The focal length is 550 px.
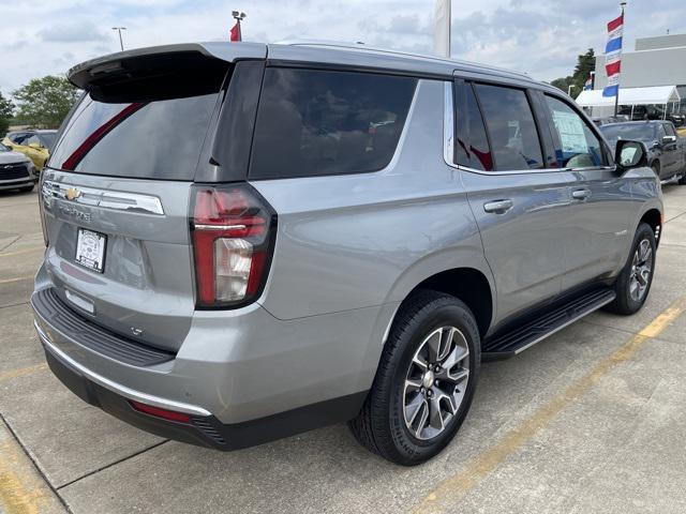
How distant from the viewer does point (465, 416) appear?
289cm

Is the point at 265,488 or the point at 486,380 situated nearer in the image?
the point at 265,488

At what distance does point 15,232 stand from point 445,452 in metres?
8.98

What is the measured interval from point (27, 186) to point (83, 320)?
14318 mm

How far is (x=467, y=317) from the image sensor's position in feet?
8.95

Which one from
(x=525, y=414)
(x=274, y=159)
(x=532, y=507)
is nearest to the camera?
(x=274, y=159)

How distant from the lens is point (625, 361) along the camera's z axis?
379cm

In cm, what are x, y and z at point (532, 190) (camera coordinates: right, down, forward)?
(106, -38, 310)

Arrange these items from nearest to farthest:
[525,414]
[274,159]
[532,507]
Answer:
[274,159]
[532,507]
[525,414]

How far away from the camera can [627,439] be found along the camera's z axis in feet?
9.36

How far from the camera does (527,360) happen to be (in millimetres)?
3869

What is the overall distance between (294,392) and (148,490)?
1.01 metres

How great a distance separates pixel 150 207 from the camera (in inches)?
78.0

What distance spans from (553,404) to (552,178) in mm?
1337

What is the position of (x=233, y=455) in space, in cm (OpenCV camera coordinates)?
(-56, 102, 283)

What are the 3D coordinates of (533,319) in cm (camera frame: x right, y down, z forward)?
(121, 40, 350)

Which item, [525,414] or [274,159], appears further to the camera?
[525,414]

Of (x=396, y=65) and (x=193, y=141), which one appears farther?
(x=396, y=65)

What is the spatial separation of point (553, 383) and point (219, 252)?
252 cm

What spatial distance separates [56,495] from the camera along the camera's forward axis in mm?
2523

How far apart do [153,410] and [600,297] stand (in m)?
3.29

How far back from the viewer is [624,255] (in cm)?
425

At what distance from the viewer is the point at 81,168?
2445mm
